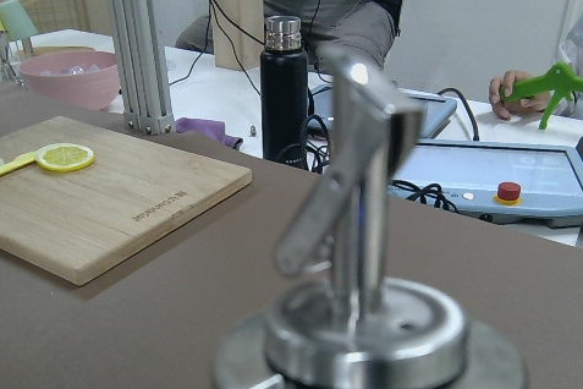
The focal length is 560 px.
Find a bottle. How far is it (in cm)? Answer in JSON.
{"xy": [282, 61], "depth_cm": 79.5}
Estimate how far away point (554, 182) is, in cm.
79.2
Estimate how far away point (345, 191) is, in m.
0.180
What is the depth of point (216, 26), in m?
1.377
